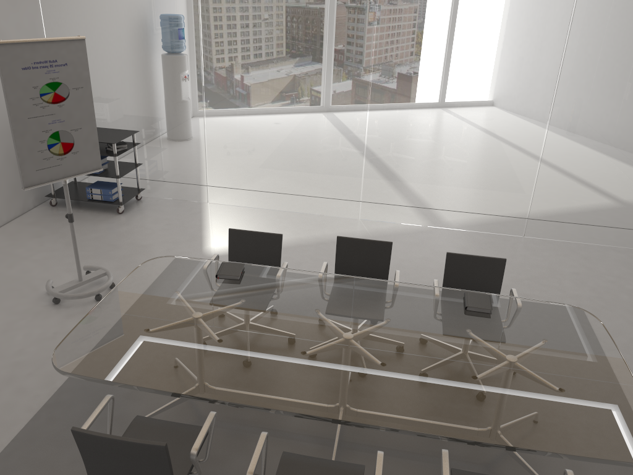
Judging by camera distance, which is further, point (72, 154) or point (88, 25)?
point (88, 25)

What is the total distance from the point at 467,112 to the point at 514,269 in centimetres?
171

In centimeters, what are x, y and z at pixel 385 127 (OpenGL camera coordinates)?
(76, 120, -601)

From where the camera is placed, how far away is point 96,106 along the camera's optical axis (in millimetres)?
6507

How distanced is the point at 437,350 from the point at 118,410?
80.7 inches

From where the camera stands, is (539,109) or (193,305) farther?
(539,109)

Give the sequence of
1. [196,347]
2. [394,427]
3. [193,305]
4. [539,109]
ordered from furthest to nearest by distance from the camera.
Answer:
1. [539,109]
2. [193,305]
3. [196,347]
4. [394,427]

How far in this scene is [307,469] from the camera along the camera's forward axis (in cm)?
262

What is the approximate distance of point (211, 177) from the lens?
663cm

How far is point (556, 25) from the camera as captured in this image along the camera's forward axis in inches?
209

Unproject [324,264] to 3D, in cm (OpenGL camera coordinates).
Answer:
(6, -20, -405)

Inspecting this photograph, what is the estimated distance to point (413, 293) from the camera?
3.57m

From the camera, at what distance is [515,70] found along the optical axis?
18.2 feet

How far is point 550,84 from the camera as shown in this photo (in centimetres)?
554

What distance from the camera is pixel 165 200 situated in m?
6.81

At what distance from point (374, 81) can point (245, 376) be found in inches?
157

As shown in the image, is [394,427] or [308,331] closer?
[394,427]

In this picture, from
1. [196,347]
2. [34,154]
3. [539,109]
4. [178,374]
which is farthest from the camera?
[539,109]

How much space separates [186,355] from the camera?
114 inches

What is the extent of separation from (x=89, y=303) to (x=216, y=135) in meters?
2.60

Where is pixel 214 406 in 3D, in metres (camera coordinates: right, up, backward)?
(-0.66, -1.10, -3.58)

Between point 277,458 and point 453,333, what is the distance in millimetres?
1258

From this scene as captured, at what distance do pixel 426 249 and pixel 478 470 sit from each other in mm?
2927
